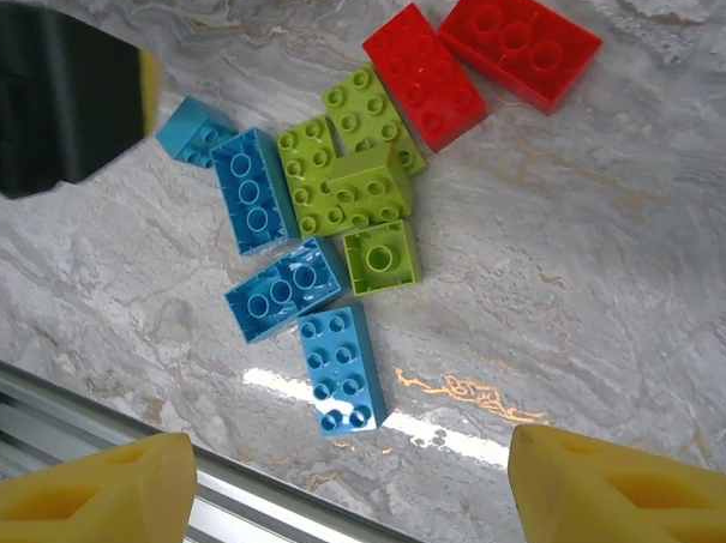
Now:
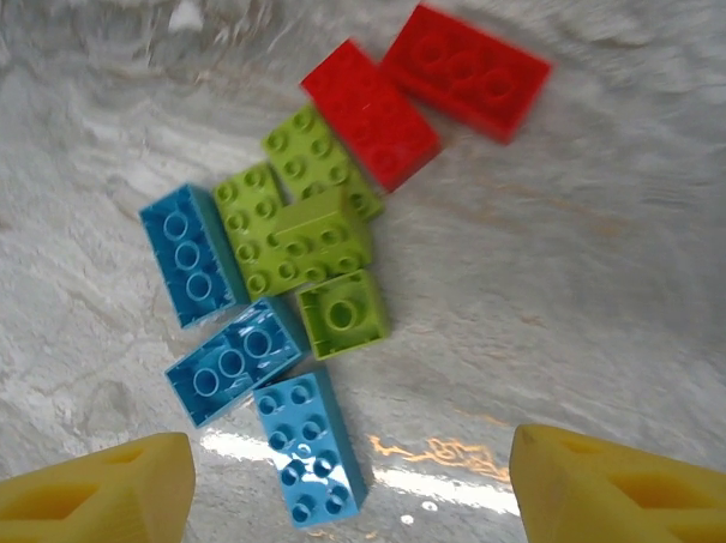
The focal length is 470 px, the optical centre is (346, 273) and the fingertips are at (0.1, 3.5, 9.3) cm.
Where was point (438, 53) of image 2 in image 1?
[493, 22]
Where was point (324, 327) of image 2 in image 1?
[363, 268]
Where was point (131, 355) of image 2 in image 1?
[195, 278]
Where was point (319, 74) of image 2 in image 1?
[381, 37]
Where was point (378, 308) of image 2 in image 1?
[413, 256]
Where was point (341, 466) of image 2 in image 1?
[366, 389]
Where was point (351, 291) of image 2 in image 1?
[389, 239]
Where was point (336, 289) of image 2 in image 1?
[377, 235]
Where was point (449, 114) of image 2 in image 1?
[497, 82]
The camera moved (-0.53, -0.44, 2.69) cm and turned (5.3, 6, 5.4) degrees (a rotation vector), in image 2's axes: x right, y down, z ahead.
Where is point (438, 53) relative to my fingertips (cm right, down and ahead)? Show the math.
Match in image 1: (493, 22)
Lens distortion: small
Corrected for the turn = (493, 22) rotated by (-5.3, -6, -5.4) degrees = (415, 71)
Disparity in x = 415 - 438 = -23 px
Pixels from centre = 415 - 346 = 69 px
Depth = (focal length * move right - pixels from centre * move ahead) / disparity = (470 * (-0.53) - 69 * 2.69) / (-23) = (-249.1 - 185.61) / (-23) = -434.71 / (-23) = 18.9 cm
Right of the camera ≈ 3.7 cm
Down from the camera ≈ -9.0 cm
From the fingertips = (right, down, depth) - fingertips = (3.7, -9.0, 18.9) - (0.1, 3.5, 9.3) = (3.6, -12.5, 9.6) cm
Is that point where the fingertips would close? no
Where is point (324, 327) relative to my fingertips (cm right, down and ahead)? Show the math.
Match in image 1: (363, 268)
Lens distortion: small
Corrected for the turn = (363, 268) rotated by (-5.3, -6, -5.4) degrees = (315, 312)
Disparity in y = 312 - 327 = -15 px
Pixels from centre = 312 - 273 = 39 px
Depth = (focal length * move down - pixels from centre * move ahead) / disparity = (470 * (-0.44) - 39 * 2.69) / (-15) = (-206.8 - 104.91) / (-15) = -311.71 / (-15) = 20.8 cm
Right of the camera = (x - centre x) * depth / focal length = (324 - 346) * 20.8 / 470 = -1.0 cm
Down from the camera = (y - centre y) * depth / focal length = (327 - 273) * 20.8 / 470 = 2.4 cm
From the fingertips = (right, down, depth) - fingertips = (-1.0, 2.4, 20.8) - (0.1, 3.5, 9.3) = (-1.1, -1.1, 11.5) cm
Is that point where the fingertips would close? no
